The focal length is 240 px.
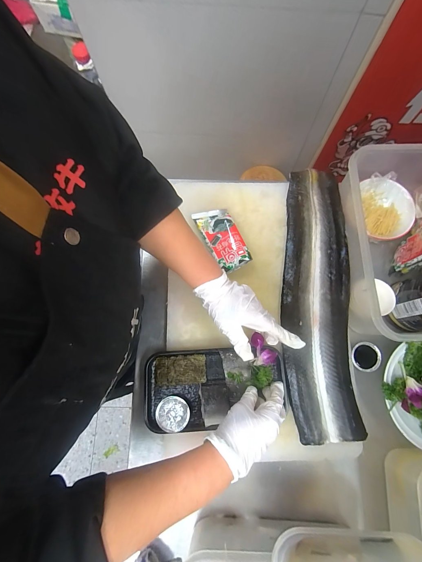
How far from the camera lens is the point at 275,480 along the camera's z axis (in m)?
0.397

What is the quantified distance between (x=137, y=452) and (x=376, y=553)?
355 mm

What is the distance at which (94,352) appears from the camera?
211 millimetres

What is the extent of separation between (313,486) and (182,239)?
472mm

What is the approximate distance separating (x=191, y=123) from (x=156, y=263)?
838 millimetres

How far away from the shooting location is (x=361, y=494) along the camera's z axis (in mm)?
377

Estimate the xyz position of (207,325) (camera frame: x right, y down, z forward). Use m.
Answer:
(-0.005, 0.087, 0.451)

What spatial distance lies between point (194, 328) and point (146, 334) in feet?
0.316

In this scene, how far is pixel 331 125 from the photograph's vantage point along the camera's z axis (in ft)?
3.263

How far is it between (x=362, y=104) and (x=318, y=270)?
859mm

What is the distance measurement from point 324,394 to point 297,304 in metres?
0.166

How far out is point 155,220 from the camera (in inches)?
12.39

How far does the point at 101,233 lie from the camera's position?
9.08 inches

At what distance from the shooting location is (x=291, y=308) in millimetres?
441

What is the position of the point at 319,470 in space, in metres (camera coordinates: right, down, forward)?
(0.190, 0.333, 0.385)

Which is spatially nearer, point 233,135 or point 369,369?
point 369,369

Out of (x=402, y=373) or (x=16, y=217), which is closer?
(x=16, y=217)

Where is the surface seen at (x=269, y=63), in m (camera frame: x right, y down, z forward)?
(0.193, -0.696, 0.831)

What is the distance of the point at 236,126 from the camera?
1.069m

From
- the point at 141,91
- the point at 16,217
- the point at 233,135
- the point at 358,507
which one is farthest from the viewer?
the point at 233,135

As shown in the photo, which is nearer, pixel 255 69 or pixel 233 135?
pixel 255 69

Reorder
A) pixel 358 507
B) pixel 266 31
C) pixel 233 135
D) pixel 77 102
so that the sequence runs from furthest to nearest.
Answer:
pixel 233 135 > pixel 266 31 > pixel 358 507 > pixel 77 102

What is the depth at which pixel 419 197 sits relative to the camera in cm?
42.8
